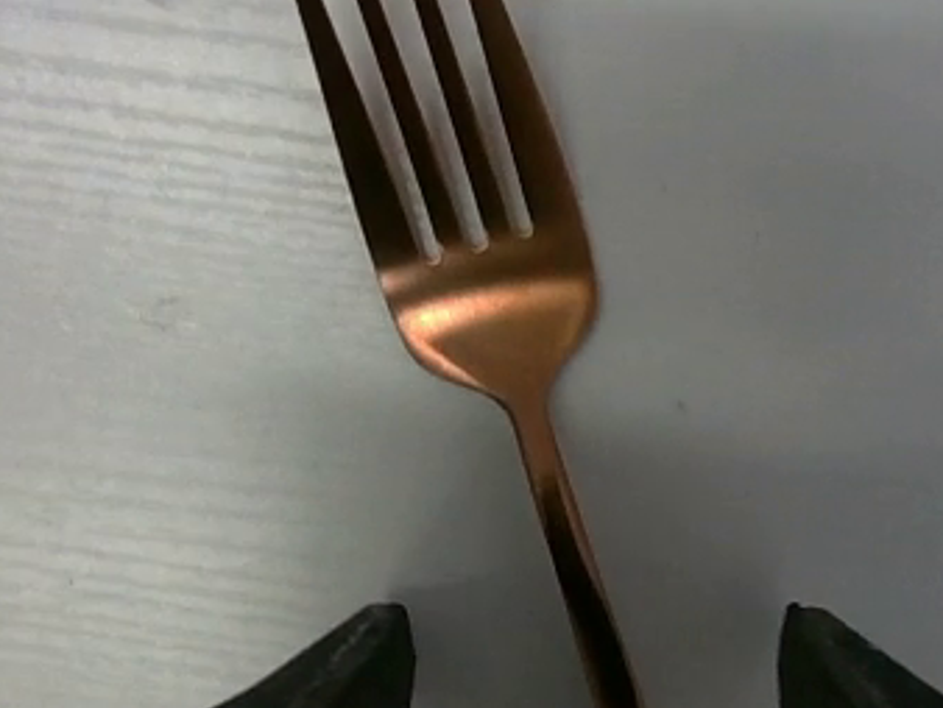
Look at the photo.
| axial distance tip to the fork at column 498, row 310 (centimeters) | 2.3 |
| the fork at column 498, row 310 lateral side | left |
